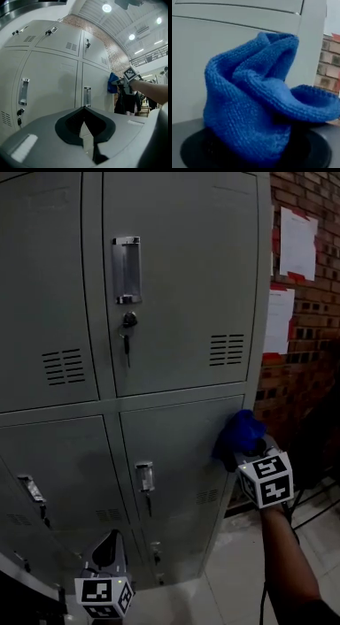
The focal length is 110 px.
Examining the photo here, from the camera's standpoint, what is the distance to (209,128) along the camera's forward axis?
0.236ft

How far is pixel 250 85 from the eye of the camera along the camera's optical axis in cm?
6.6

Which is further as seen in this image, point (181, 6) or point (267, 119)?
point (181, 6)

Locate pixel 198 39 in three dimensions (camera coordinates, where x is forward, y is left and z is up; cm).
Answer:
(15.0, 9.0, 6.4)

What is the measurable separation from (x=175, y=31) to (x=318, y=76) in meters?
0.575

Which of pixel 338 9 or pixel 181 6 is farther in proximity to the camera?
pixel 338 9

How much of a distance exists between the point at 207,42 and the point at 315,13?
6.11 inches

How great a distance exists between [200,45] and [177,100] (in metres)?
0.092

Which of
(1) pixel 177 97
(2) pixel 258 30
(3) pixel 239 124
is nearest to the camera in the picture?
(3) pixel 239 124

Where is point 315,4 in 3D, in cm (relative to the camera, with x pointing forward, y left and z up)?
(11.0, -8.1, 10.1)

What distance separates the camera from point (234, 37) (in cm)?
13.6

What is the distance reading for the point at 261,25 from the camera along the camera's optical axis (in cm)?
12.7

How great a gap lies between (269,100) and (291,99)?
1.6 centimetres

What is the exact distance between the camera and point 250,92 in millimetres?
66

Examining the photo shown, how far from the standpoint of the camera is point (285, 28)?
0.120 meters

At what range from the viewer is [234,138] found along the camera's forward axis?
0.204 feet

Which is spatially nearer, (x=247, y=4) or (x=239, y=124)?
(x=239, y=124)

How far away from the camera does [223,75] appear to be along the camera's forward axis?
0.253ft

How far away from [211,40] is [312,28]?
137 mm

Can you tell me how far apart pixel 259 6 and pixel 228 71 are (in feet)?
0.367

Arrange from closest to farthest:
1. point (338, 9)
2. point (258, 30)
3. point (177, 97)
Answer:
1. point (258, 30)
2. point (177, 97)
3. point (338, 9)

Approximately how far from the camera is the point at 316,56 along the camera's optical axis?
0.112 m

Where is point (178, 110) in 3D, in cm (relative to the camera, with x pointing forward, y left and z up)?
(15.7, 11.9, -4.6)
